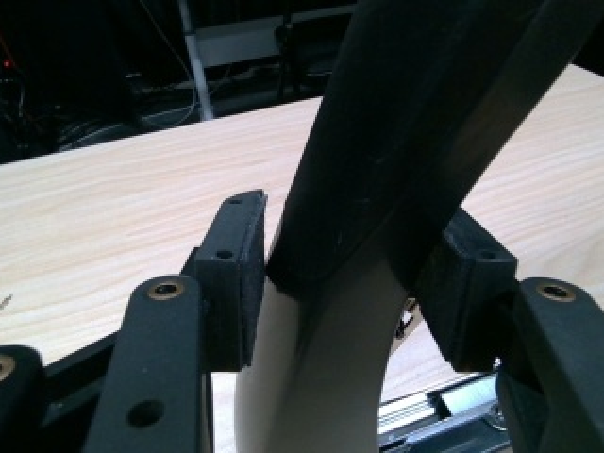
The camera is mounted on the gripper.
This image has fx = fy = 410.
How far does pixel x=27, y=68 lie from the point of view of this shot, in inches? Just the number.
65.4
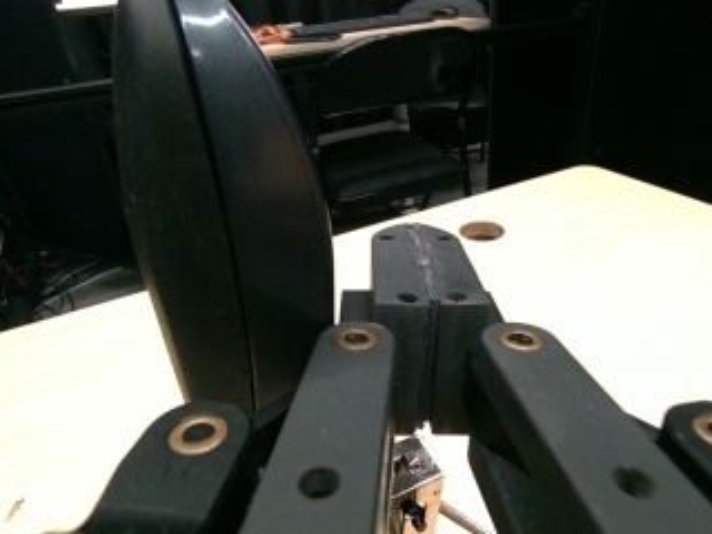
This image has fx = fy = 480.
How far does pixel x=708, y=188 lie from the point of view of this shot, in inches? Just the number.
41.4
